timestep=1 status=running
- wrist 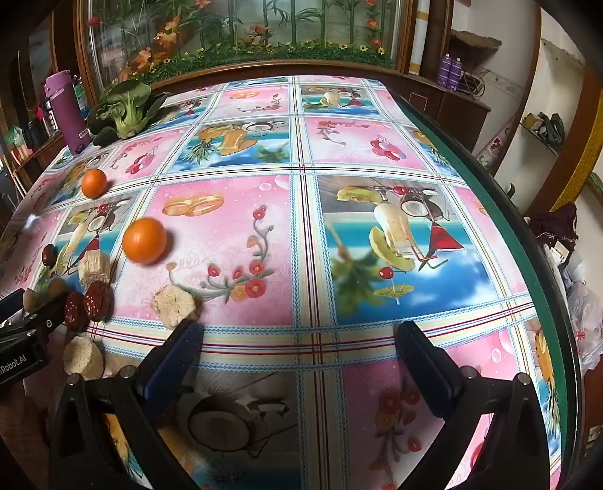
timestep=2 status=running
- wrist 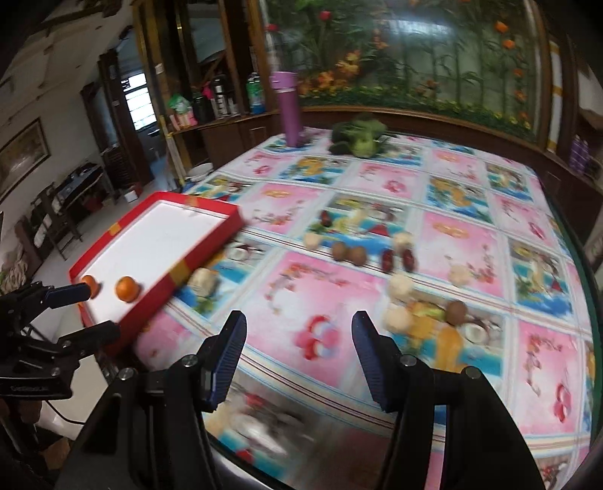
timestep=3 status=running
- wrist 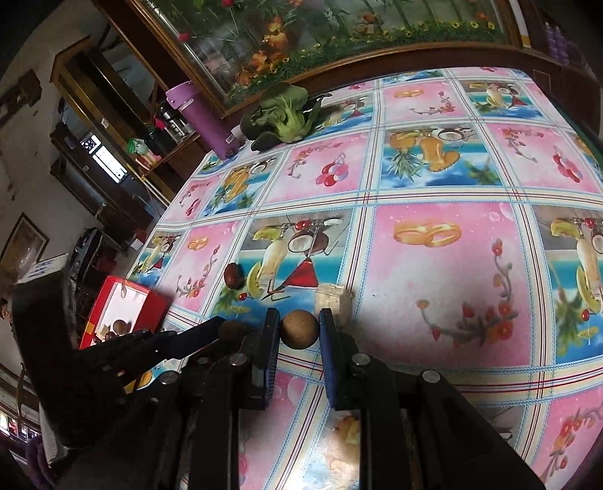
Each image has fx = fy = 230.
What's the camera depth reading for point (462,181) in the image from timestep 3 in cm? 16.0 centimetres.
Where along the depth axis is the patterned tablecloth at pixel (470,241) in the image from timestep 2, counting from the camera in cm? 24.6 centimetres.
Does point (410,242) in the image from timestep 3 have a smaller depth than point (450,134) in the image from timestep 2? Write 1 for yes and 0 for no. 1
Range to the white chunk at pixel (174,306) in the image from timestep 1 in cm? 10.4 centimetres.
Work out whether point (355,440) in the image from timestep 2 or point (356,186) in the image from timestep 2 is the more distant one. Point (356,186) in the image from timestep 2.
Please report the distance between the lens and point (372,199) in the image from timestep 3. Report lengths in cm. 19.8 centimetres.
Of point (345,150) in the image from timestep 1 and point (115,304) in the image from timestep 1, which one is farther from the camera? Point (345,150) in the image from timestep 1.
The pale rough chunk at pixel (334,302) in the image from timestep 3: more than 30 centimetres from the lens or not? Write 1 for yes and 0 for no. 0
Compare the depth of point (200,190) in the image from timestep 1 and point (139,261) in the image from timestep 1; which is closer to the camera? Point (139,261) in the image from timestep 1.
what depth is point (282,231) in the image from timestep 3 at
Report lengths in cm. 23.1 centimetres.
